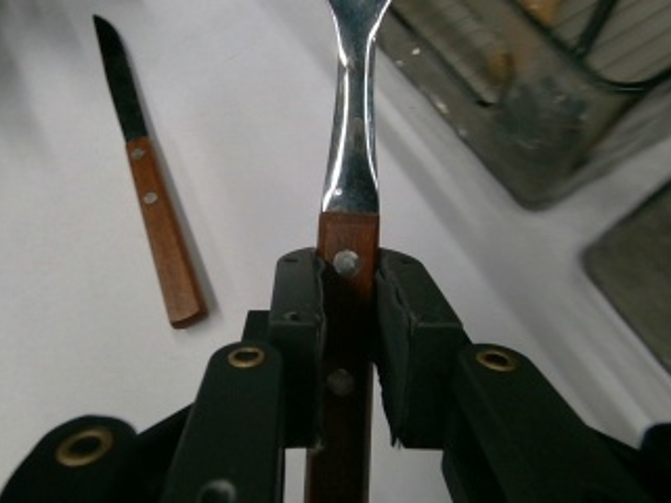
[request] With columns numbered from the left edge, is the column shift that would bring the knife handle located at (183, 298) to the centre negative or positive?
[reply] positive
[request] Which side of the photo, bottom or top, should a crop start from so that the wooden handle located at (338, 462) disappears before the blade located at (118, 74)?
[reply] bottom
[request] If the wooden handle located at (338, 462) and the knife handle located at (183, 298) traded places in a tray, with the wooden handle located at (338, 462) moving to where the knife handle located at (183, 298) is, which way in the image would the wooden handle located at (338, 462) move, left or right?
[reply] left
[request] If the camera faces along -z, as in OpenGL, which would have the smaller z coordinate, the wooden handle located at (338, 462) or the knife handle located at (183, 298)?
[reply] the knife handle
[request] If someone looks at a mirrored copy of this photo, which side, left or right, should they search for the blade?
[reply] right
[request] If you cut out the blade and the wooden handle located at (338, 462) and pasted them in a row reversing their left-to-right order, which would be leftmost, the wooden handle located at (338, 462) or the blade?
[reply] the wooden handle
